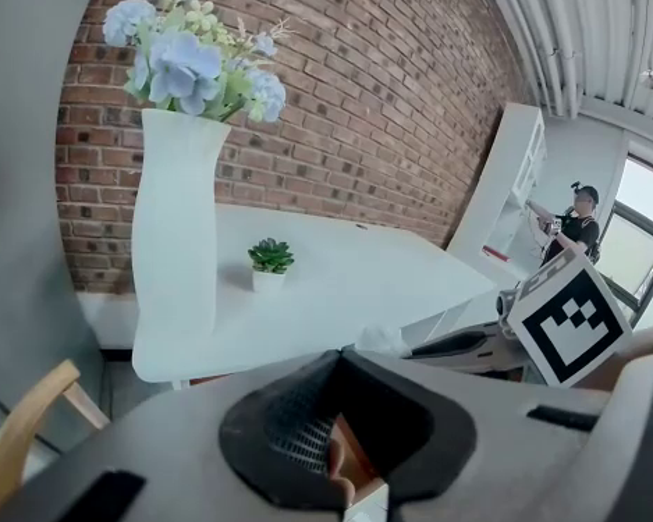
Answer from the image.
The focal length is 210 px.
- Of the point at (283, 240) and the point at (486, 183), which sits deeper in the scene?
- the point at (486, 183)
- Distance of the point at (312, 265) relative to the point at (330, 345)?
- around 9.1 inches
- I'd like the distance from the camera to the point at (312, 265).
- around 19.4 inches
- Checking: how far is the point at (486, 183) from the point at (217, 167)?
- around 66.2 inches
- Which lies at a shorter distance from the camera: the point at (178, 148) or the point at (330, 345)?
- the point at (178, 148)
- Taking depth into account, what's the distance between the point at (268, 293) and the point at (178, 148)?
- around 10.1 inches
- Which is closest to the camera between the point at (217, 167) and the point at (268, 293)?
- the point at (268, 293)
